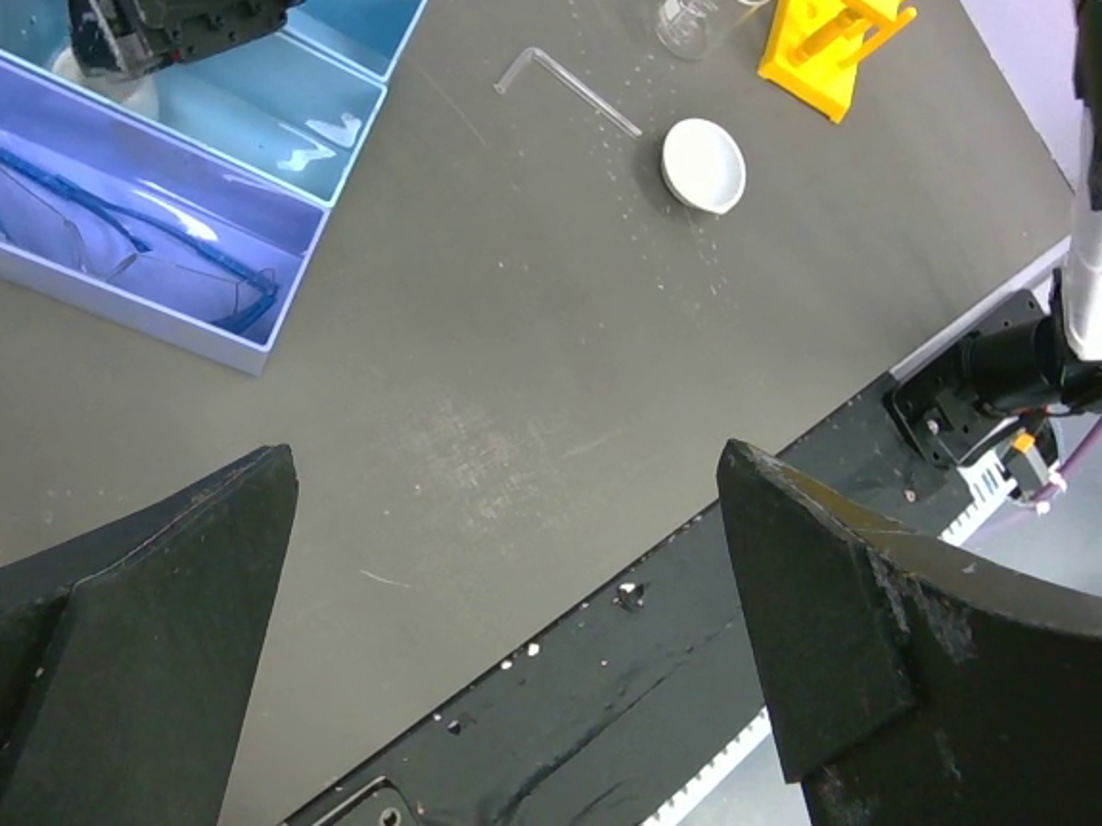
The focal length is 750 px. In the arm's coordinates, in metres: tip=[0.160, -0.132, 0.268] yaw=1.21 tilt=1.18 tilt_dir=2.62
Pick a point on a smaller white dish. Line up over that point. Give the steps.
Smaller white dish: at (704, 160)
Where the gripper would land: (332, 535)
Error right in the image ≈ 0.232 m
Error up in the image ≈ 0.252 m
Image right, in the arm's axes = (cos(yaw), sin(yaw)) = (cos(1.21), sin(1.21)) = (0.353, 0.936)
Image up, in the arm's axes = (-sin(yaw), cos(yaw)) = (-0.936, 0.353)
Move = error right × image right + error up × image up = 0.232 × (0.353, 0.936) + 0.252 × (-0.936, 0.353) = (-0.154, 0.306) m
Target = tip + move = (0.160, -0.132) + (-0.154, 0.306) = (0.006, 0.174) m
Length of the move = √((-0.154)² + 0.306²) = 0.343 m
Lined up to begin with (within 0.02 m)? 0.343 ≥ 0.02, so no
